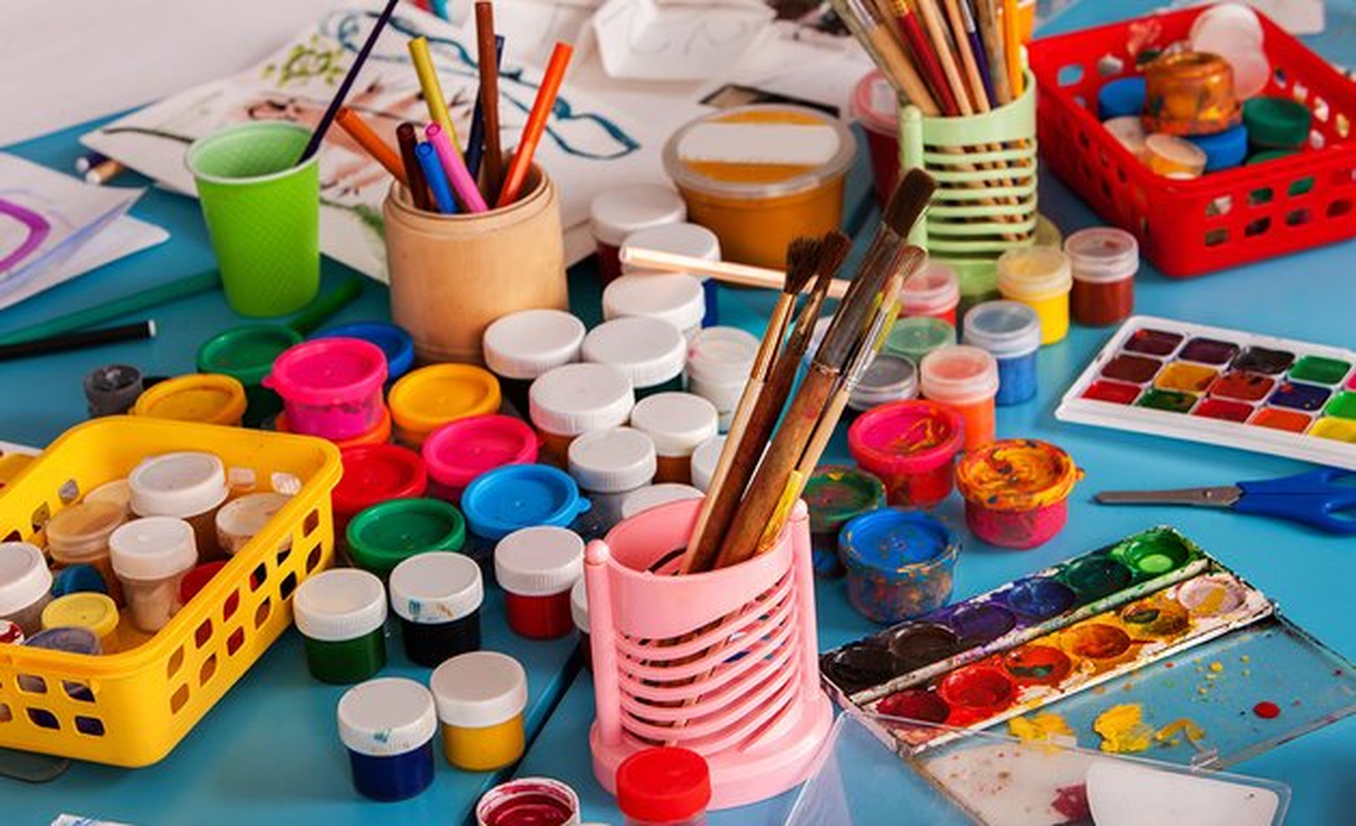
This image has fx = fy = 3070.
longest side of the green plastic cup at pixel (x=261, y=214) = 0.08 meters
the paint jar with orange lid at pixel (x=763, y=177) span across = 0.07 meters
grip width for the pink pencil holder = 0.09 meters
